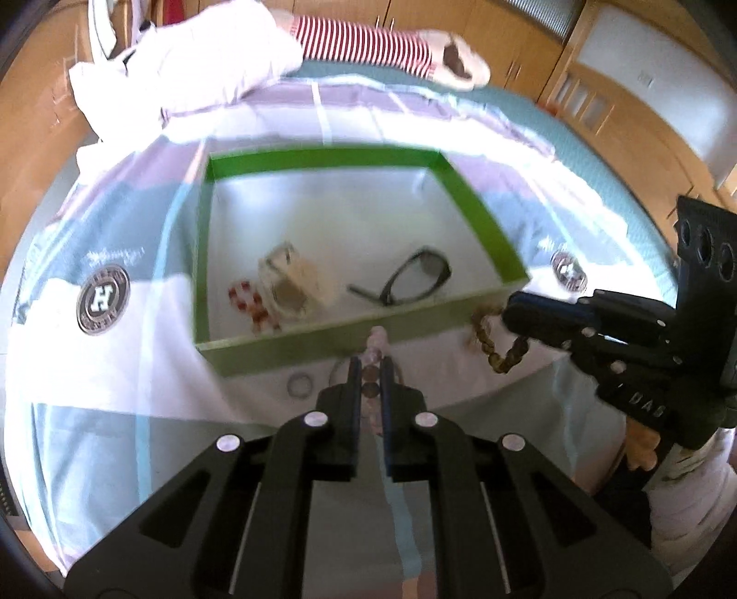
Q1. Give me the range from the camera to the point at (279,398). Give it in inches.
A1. Approx. 7.9 in

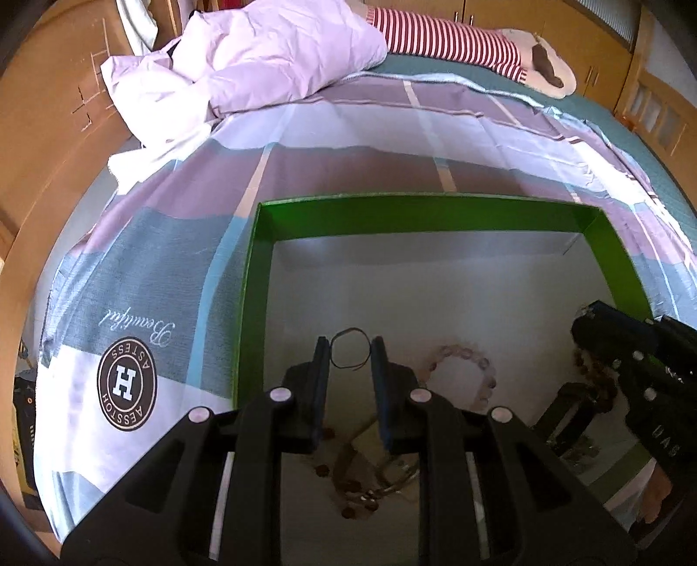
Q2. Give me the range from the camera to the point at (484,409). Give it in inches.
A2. Approx. 5.7 in

